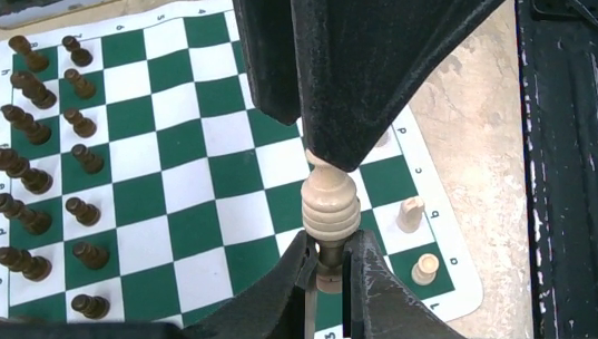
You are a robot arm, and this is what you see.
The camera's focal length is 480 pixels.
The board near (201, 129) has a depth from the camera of 15.6 in.
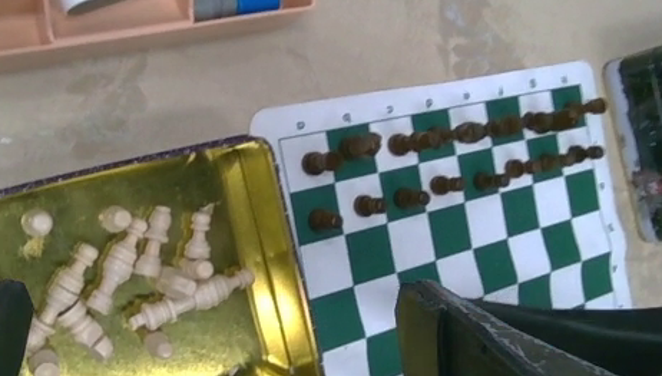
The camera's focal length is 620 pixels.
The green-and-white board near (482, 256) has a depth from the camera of 19.6 in.
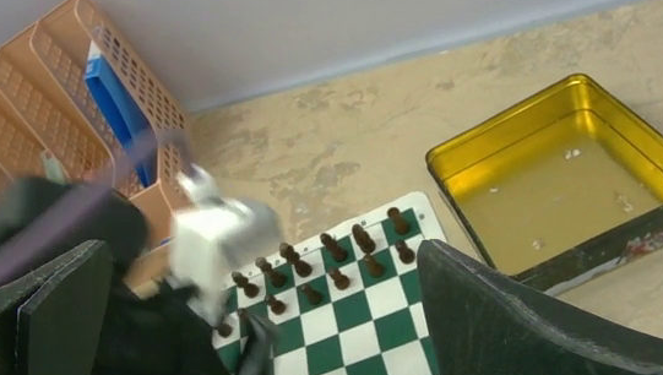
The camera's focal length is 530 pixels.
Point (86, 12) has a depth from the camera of 28.5 in.
